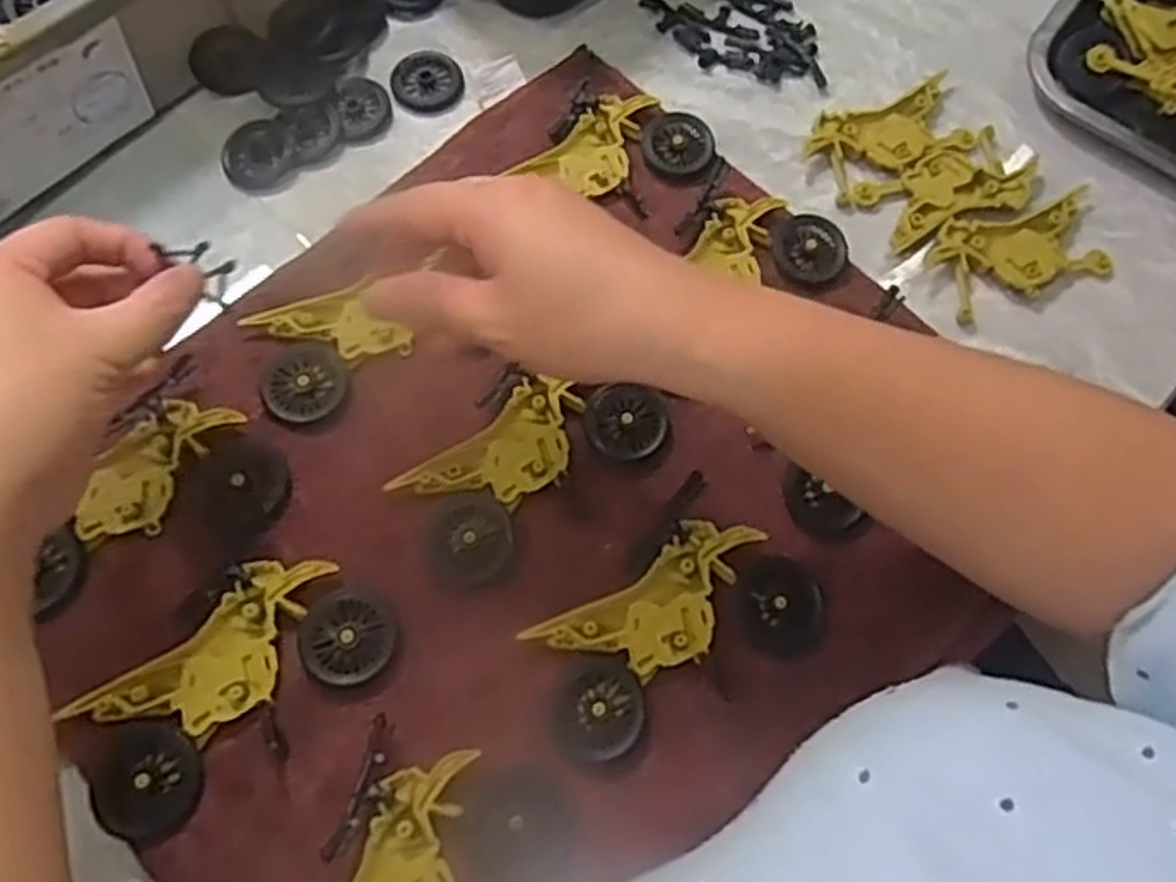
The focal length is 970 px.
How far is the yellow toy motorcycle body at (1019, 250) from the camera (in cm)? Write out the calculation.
Opposite edges: (925, 261), (1086, 199)
Real span ≈ 8.8 cm
Apparent span = √((1086 − 925)² + (261 − 199)²) = 173 px
Distance from the camera = focal length × real span ÷ apparent span = 970 × 8.8 ÷ 173 = 49.3 cm
